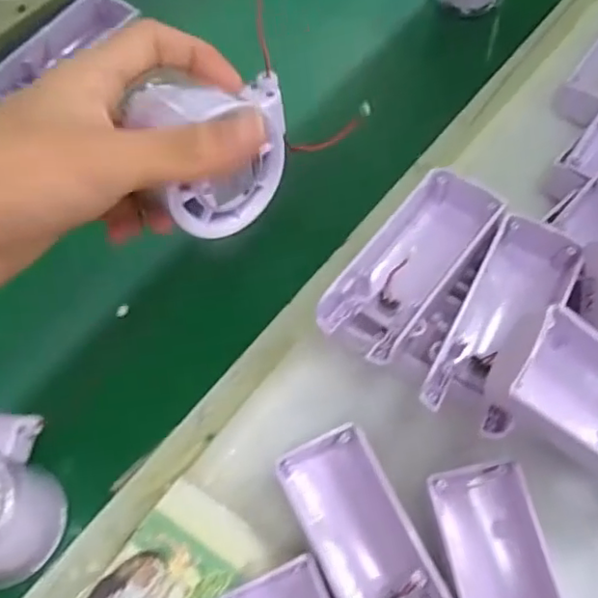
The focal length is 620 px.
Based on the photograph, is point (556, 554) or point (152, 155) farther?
point (556, 554)

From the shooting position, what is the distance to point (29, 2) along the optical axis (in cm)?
48.0

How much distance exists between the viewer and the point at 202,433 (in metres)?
0.326

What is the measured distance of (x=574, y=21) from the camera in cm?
42.9

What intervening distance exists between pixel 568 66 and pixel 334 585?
35.1cm

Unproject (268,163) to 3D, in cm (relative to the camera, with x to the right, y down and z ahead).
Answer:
(-1.3, -6.0, 27.6)

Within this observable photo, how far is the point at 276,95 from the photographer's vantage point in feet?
0.923

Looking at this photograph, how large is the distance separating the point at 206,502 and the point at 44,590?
0.279 ft

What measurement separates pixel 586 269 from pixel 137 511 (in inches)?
9.95

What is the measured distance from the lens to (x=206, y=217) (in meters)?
0.269

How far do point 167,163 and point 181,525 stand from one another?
6.80 inches

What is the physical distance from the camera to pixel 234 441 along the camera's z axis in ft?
1.037

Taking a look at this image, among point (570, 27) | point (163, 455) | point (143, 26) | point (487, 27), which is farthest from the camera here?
point (487, 27)

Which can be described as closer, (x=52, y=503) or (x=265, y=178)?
(x=265, y=178)

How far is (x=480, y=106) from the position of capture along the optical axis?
417 mm

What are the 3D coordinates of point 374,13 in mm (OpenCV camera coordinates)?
(65, -240, 525)

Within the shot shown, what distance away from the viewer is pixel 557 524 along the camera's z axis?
29.0cm

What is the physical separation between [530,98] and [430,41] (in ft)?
0.468

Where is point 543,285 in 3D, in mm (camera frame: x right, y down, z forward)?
(131, -7, 324)

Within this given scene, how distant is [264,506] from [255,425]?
0.133ft

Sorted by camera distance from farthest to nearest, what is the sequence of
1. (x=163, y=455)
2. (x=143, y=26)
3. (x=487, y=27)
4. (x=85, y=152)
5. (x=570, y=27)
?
1. (x=487, y=27)
2. (x=570, y=27)
3. (x=163, y=455)
4. (x=143, y=26)
5. (x=85, y=152)

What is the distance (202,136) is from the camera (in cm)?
21.7

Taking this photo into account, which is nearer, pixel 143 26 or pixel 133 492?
pixel 143 26
